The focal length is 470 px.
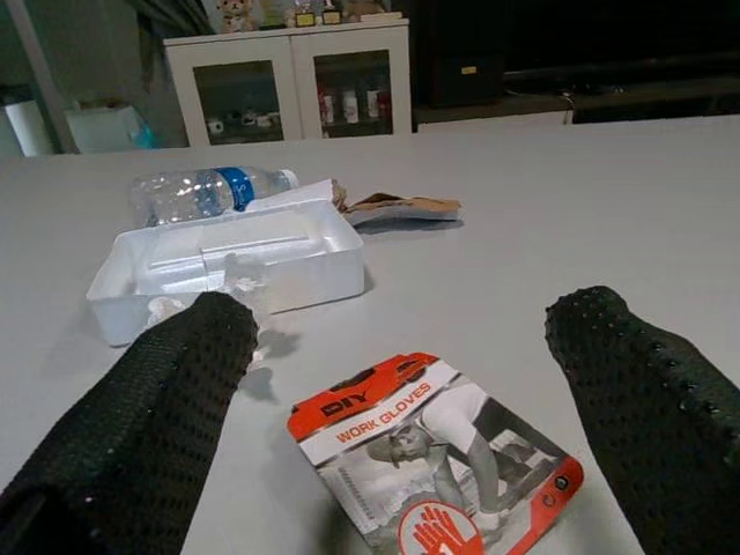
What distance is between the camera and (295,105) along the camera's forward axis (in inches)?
54.04

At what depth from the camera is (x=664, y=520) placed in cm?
6.7

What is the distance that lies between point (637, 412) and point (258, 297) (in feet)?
0.603

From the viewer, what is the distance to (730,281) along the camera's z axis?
260 millimetres

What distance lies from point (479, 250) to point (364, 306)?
101 millimetres

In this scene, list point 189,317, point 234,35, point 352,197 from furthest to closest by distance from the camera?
1. point 234,35
2. point 352,197
3. point 189,317

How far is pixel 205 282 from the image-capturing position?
0.837 feet

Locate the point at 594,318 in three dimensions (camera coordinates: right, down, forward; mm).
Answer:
(42, 8, 86)

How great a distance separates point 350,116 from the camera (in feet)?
4.780

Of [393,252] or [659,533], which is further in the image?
[393,252]

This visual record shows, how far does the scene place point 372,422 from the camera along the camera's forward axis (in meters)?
0.176

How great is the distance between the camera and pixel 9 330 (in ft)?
0.881

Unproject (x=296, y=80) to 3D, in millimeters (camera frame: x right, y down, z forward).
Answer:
(-213, -558, 1336)

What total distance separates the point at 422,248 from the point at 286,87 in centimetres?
117.0

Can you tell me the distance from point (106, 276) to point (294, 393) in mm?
138

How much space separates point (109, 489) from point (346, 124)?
1.502m

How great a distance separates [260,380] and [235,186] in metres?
0.206

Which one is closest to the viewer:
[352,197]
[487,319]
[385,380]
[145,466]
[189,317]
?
[145,466]

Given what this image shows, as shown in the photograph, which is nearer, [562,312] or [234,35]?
[562,312]

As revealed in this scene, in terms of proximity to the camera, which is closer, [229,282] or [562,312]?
[562,312]

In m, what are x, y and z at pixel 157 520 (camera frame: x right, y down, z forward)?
(-0.029, 0.034, 0.064)

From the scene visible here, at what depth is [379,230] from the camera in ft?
1.204

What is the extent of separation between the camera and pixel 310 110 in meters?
1.387
